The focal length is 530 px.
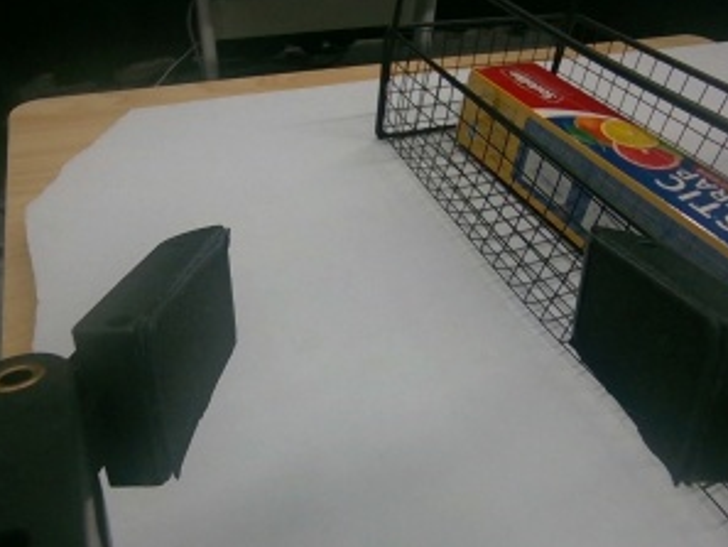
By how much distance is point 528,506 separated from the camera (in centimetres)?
19.1

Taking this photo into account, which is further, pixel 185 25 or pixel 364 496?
pixel 185 25

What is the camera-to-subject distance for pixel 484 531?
7.23 inches

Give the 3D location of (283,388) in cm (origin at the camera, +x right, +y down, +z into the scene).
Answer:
(-3.4, 4.8, 22.2)

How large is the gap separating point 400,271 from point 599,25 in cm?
22.9

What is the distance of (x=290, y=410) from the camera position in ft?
0.703

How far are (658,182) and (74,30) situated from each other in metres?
2.210

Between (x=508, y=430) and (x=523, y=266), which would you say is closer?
(x=508, y=430)

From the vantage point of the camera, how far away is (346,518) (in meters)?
0.184

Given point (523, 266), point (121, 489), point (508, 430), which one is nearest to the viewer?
point (121, 489)

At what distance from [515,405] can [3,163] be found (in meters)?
1.606

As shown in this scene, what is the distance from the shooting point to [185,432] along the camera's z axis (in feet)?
0.273

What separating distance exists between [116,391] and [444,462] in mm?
155

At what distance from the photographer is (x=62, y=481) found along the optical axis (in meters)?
0.053

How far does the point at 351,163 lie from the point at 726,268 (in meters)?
0.226

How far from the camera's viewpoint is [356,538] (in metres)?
0.179

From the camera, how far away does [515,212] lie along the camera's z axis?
33.1 cm

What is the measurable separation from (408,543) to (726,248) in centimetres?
17.4

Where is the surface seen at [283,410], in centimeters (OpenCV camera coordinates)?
(-3.2, 5.5, 21.4)

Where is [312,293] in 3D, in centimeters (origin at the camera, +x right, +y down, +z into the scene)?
(-2.5, 1.0, 26.5)

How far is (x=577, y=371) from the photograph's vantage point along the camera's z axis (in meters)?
0.240

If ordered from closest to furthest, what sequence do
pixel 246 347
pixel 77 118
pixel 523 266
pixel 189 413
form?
1. pixel 189 413
2. pixel 246 347
3. pixel 523 266
4. pixel 77 118
